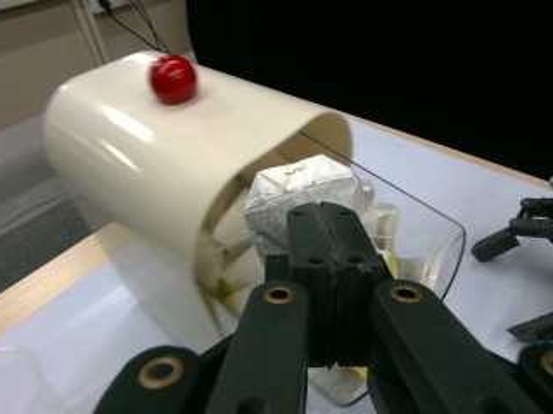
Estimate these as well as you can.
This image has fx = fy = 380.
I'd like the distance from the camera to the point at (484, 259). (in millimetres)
363 millimetres.
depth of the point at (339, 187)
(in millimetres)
149 millimetres.
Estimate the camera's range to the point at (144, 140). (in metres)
0.188 metres.
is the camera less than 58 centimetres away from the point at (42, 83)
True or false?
False.
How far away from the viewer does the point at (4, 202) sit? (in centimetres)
157.9 centimetres.
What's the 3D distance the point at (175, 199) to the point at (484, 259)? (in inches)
12.7 inches.
